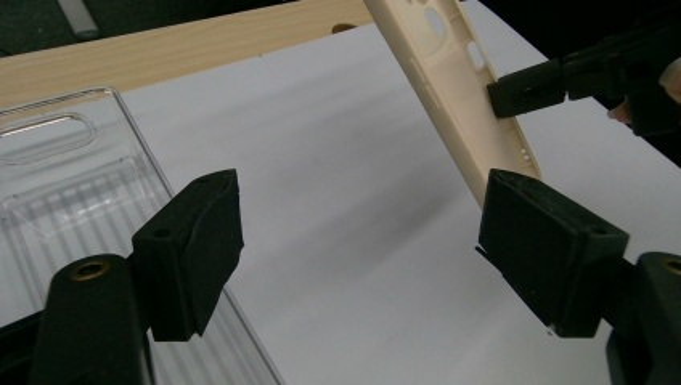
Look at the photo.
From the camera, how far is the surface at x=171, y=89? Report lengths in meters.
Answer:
about 0.319 m
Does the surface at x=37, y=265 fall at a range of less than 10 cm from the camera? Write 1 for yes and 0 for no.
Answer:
0
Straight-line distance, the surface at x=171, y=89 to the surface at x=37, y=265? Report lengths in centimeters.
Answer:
about 17.7 cm
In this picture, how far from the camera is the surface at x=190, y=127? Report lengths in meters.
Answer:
about 0.303 m
